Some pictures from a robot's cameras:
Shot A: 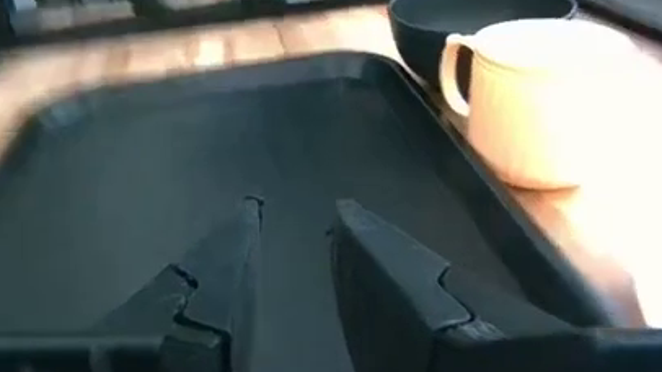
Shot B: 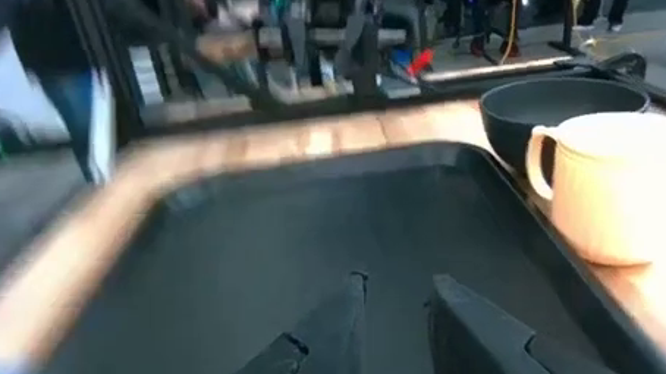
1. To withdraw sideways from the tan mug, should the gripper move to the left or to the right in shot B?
left
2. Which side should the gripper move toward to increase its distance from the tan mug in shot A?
left
